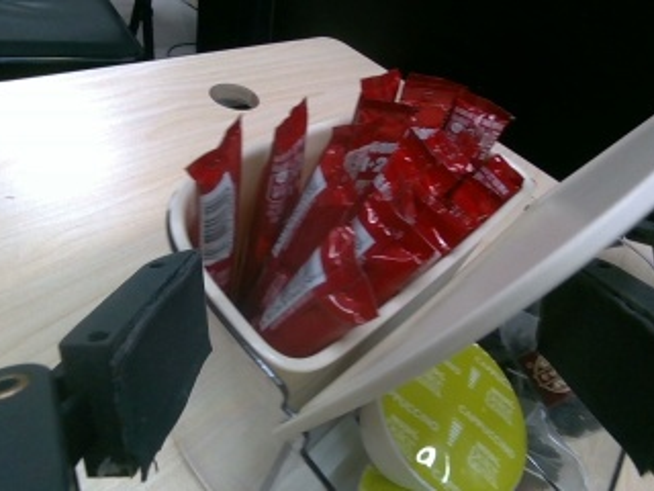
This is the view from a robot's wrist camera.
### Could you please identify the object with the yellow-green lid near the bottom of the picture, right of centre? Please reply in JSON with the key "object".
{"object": "beverage capsule"}

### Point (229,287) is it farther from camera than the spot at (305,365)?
yes

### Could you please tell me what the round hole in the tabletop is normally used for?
It is normally used for passing cables through the table.

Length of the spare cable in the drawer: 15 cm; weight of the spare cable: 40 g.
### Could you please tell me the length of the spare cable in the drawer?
15 cm

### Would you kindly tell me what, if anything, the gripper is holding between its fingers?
The gripper does not appear to be holding anything between its fingers.

